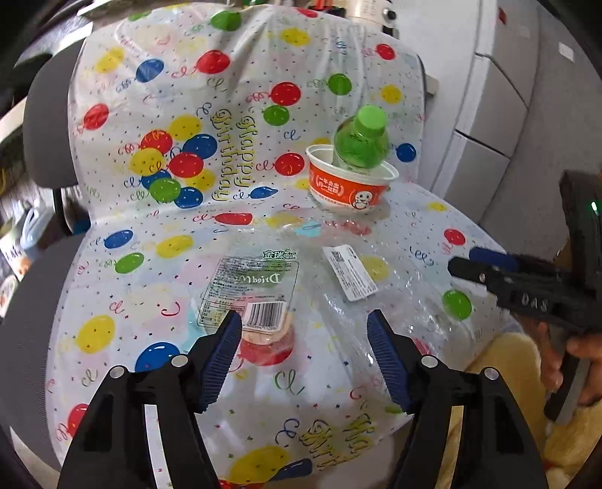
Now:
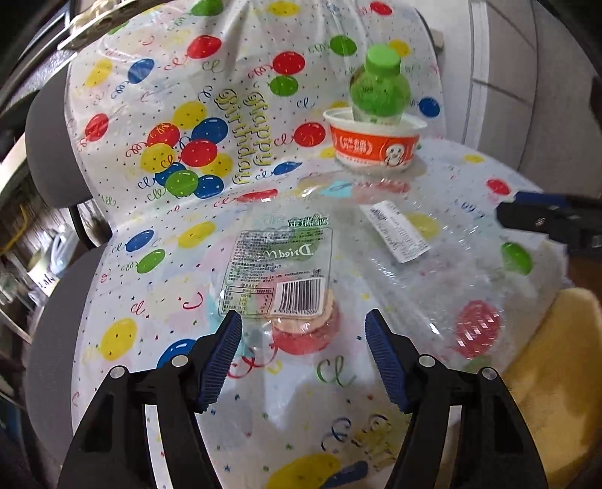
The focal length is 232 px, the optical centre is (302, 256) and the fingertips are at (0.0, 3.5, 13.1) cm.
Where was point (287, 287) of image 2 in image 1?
[256, 307]
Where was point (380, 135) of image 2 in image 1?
[353, 181]
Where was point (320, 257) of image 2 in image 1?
[285, 286]
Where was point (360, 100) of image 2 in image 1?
[342, 146]
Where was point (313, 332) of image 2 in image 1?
[272, 345]
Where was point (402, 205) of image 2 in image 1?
[360, 248]
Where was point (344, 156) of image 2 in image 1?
[317, 193]
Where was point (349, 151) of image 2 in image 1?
[322, 190]
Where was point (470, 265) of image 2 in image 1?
[412, 308]
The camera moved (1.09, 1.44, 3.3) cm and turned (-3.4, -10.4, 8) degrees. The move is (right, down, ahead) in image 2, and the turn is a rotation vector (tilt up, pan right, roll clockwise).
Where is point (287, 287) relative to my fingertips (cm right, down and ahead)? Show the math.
Same point in image 1: (256, 307)
Lens distortion: too large to triangulate
Estimated depth ≈ 16.0 cm
Right of the camera = (x - centre x) × depth / focal length = (287 - 302) × 16.0 / 232 = -1.0 cm
Down from the camera = (y - centre y) × depth / focal length = (287 - 256) × 16.0 / 232 = 2.1 cm
Offset = (right, down, depth) - fingertips = (-1.0, 2.1, 16.0) - (0.0, 3.5, 13.1) = (-1.0, -1.4, 2.9) cm
Is that point where the fingertips would close? no
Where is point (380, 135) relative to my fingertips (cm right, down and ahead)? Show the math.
Same point in image 1: (353, 181)
Lens distortion: too large to triangulate
Estimated depth ≈ 22.9 cm
Right of the camera ≈ 8.9 cm
Down from the camera ≈ -13.8 cm
Offset = (right, down, depth) - fingertips = (8.9, -13.8, 22.9) - (0.0, 3.5, 13.1) = (8.9, -17.3, 9.8) cm
Is that point where the fingertips would close? no
